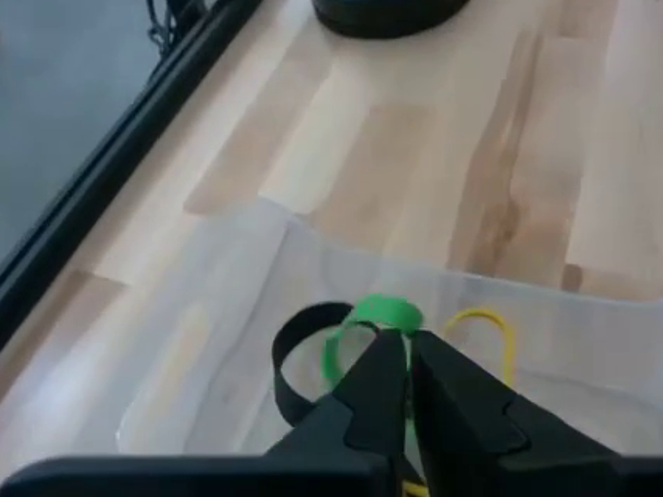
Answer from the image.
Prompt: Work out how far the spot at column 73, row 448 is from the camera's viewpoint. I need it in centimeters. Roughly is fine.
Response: Depth: 24cm.

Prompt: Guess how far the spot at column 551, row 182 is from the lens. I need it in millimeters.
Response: The depth is 261mm.

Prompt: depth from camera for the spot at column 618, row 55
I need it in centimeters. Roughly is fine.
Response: I'd estimate 30cm.

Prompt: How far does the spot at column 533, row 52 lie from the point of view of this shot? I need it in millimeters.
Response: It's about 320mm away.

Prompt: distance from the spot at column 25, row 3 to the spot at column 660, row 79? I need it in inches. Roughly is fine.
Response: I get 121in.

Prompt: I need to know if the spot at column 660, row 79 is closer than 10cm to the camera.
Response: No

